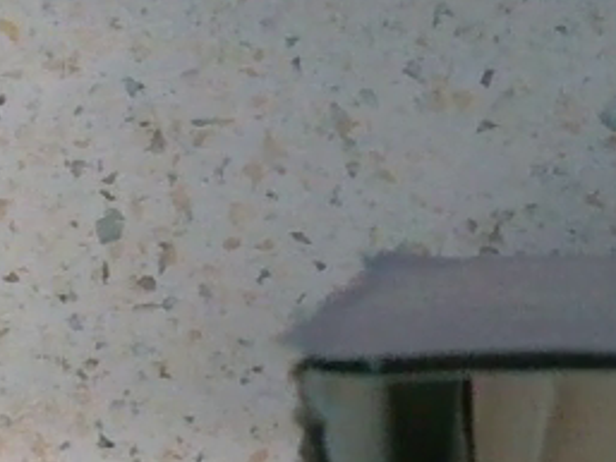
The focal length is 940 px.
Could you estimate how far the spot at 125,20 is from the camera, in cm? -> It's roughly 14 cm from the lens.
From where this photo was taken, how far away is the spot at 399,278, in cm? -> I'd say 13 cm.
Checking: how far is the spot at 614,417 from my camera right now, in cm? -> I'd estimate 12 cm.
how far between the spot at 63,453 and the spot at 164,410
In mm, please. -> Close to 18 mm.
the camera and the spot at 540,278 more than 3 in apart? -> yes
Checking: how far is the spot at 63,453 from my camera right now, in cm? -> About 14 cm from the camera.
